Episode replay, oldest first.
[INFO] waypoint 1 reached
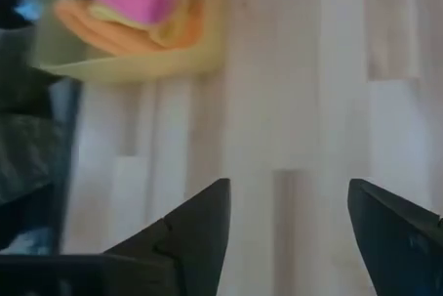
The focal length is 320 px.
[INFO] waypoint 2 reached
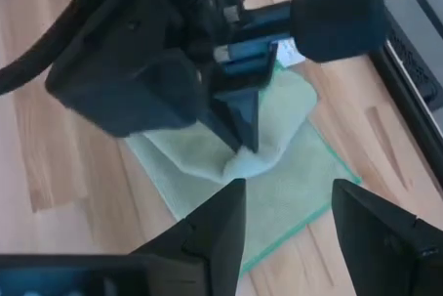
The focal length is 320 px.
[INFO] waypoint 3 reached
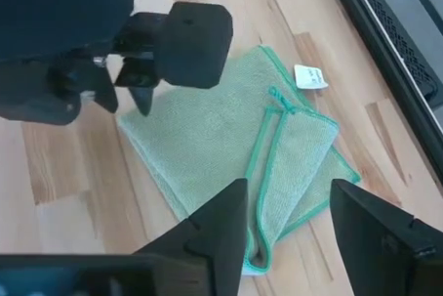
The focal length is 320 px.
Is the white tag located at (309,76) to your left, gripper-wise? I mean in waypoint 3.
Nope

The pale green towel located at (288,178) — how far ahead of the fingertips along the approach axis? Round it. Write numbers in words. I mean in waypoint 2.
Twenty centimetres

